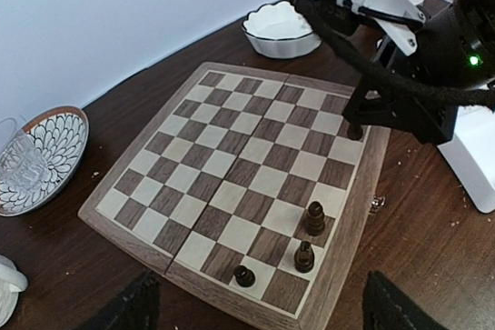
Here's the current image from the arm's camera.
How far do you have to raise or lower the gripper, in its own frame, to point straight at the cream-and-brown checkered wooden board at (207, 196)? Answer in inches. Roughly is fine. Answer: down by 4 in
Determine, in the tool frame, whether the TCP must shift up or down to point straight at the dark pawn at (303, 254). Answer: down
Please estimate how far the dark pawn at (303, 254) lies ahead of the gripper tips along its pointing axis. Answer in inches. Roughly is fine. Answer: 4 in
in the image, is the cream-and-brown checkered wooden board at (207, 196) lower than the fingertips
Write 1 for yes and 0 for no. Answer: 0
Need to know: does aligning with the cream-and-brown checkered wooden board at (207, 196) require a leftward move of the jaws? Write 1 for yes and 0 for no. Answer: 1
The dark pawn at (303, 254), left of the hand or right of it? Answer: right
